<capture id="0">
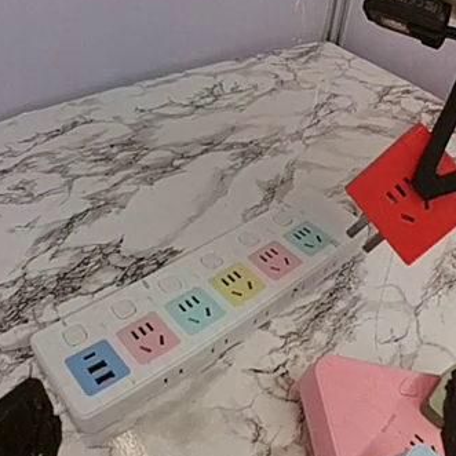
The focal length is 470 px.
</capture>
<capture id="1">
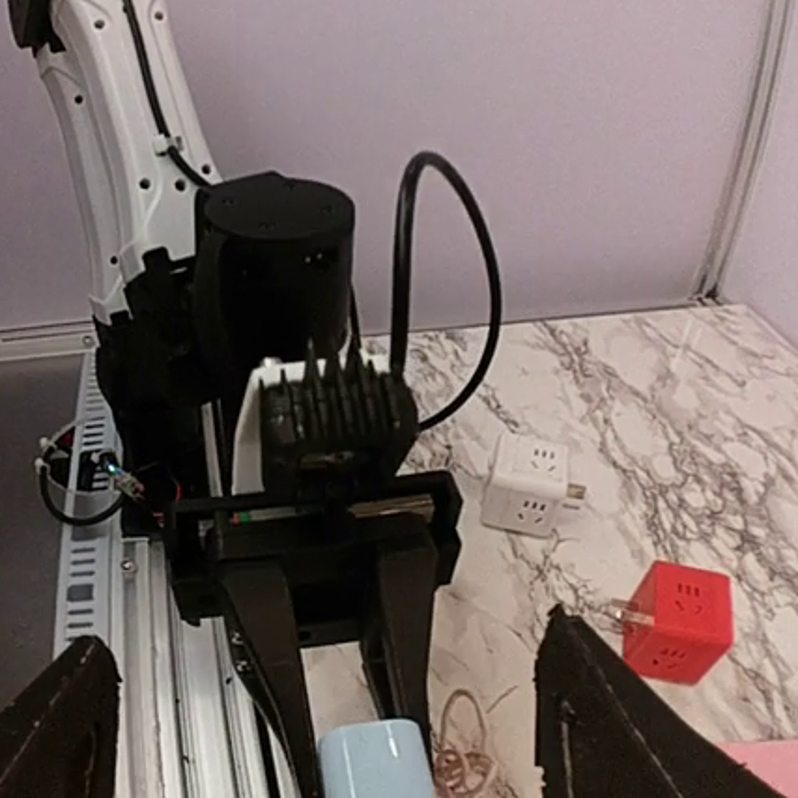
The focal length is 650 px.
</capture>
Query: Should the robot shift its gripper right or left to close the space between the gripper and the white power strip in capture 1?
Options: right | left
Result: right
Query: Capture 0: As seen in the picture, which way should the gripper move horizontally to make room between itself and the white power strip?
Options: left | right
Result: right
